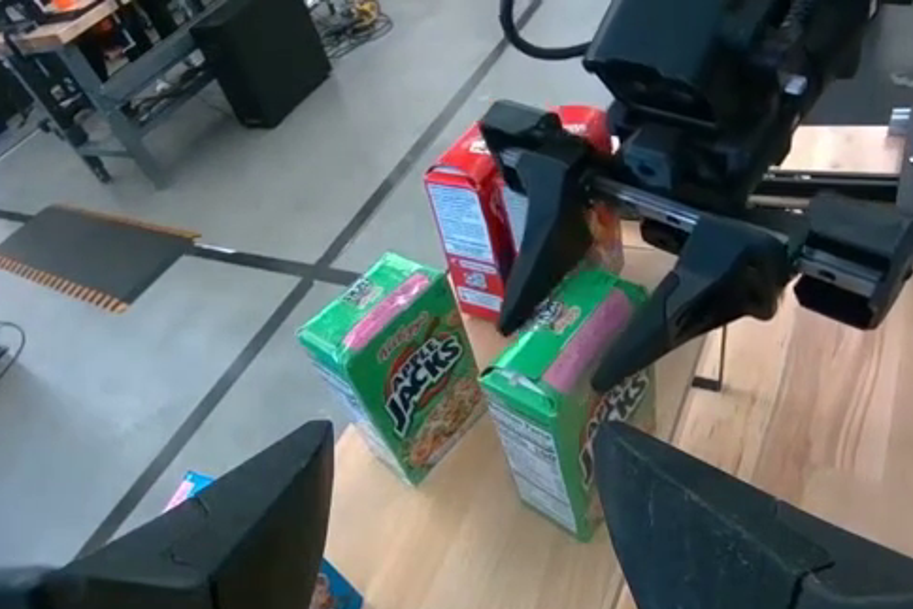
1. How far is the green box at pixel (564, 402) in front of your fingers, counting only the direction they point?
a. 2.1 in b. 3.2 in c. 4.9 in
c
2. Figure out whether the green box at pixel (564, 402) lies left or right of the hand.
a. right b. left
a
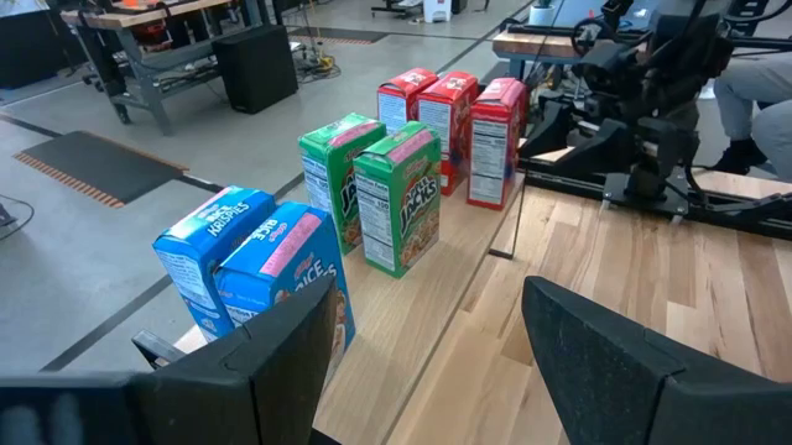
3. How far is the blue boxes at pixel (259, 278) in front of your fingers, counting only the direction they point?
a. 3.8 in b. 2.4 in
a
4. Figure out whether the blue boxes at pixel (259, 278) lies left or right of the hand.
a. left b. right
a
